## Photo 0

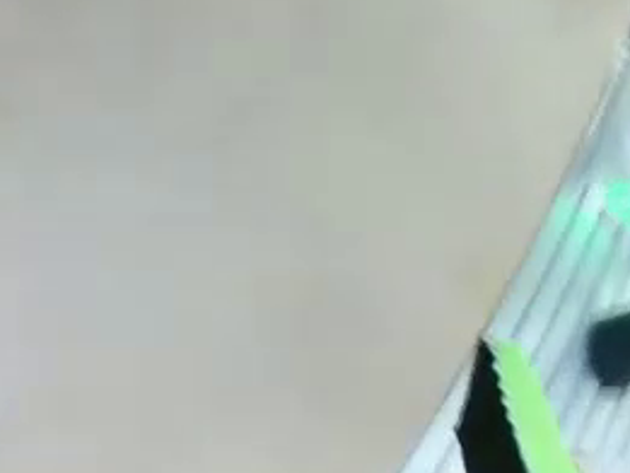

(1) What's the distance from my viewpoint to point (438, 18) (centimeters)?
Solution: 64 centimeters
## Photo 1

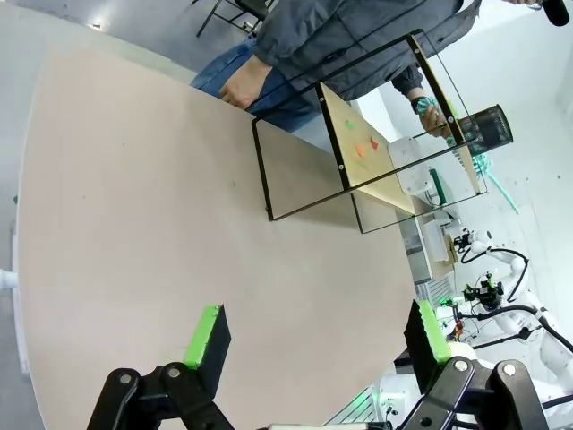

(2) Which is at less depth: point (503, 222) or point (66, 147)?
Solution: point (66, 147)
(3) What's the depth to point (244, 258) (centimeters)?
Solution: 48 centimeters
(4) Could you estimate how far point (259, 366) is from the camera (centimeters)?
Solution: 43 centimeters
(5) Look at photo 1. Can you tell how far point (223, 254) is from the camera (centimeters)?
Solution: 45 centimeters
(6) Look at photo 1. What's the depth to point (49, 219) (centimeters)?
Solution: 27 centimeters
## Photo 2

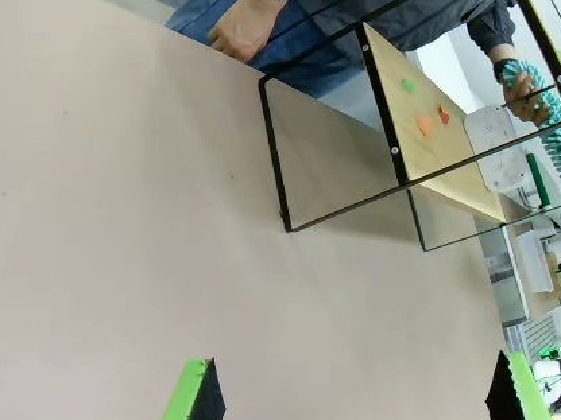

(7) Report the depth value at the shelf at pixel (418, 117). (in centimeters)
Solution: 55 centimeters
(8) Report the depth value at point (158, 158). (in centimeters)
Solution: 45 centimeters
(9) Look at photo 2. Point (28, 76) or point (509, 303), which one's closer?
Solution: point (28, 76)
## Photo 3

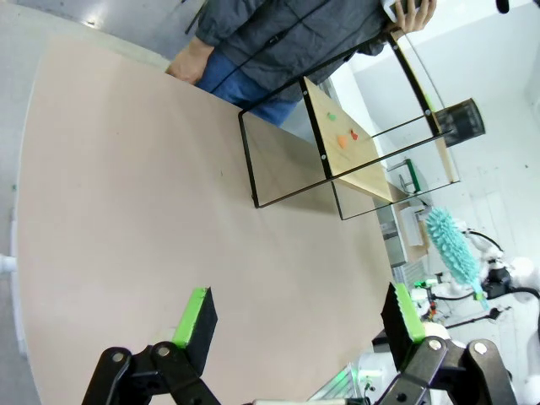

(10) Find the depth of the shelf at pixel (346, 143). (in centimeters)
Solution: 58 centimeters
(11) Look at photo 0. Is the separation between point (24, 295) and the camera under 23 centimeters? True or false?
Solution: false
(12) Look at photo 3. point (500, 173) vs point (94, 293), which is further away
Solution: point (500, 173)
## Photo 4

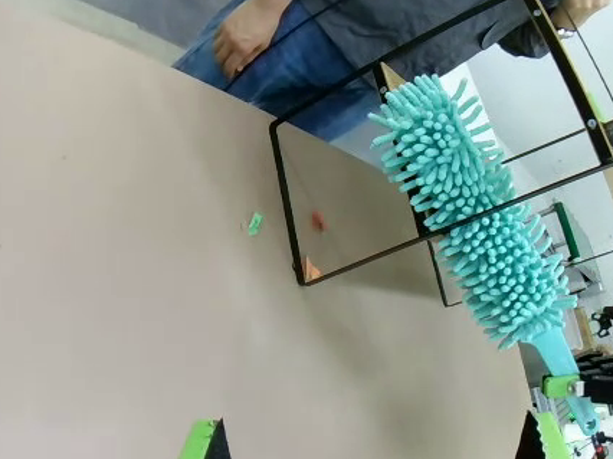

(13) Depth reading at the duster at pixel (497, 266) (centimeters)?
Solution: 47 centimeters
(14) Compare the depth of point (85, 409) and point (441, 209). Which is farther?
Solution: point (441, 209)
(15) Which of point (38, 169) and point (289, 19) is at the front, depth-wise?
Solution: point (38, 169)
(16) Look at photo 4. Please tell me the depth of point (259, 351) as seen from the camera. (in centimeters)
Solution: 47 centimeters
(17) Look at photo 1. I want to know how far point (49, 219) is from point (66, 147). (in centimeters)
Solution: 9 centimeters
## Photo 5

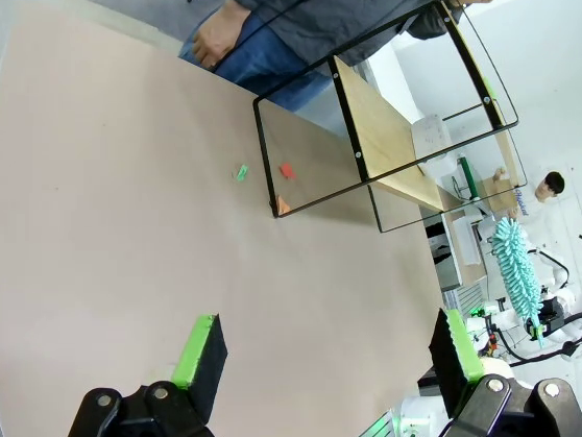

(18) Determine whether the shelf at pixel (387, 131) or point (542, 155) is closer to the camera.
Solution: the shelf at pixel (387, 131)
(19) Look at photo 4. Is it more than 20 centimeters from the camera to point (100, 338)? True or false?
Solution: true
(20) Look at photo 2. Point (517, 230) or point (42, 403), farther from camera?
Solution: point (517, 230)
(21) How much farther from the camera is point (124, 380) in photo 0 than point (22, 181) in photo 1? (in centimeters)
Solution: 19 centimeters
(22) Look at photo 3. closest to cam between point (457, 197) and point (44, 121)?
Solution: point (44, 121)
